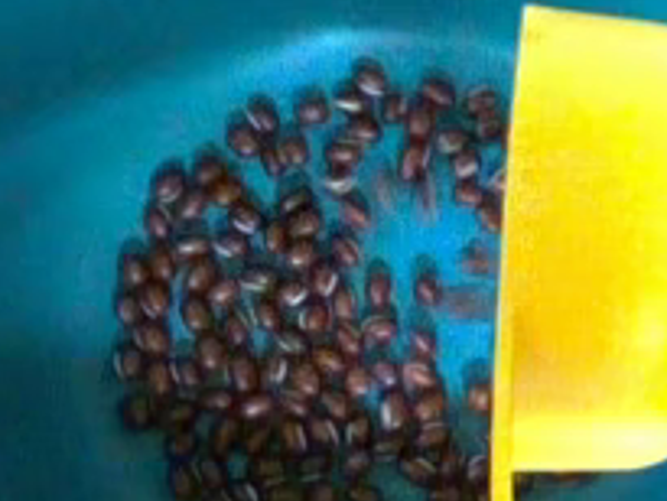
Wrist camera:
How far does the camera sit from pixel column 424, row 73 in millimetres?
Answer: around 233 mm
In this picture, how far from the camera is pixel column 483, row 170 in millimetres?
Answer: around 228 mm
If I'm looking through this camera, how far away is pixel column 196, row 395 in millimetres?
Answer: around 221 mm
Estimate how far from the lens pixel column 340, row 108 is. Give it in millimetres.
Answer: around 233 mm
